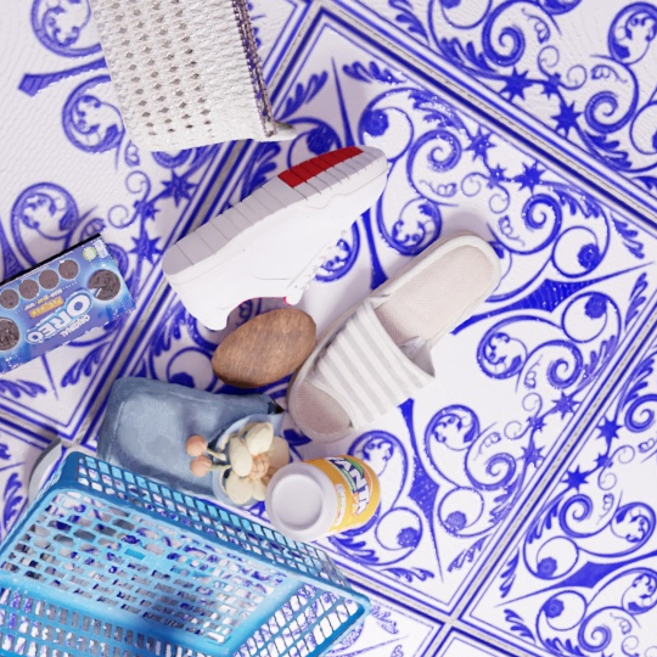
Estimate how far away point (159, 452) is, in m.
1.06
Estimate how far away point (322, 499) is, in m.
1.11
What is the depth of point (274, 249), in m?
1.04
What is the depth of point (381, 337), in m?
1.13
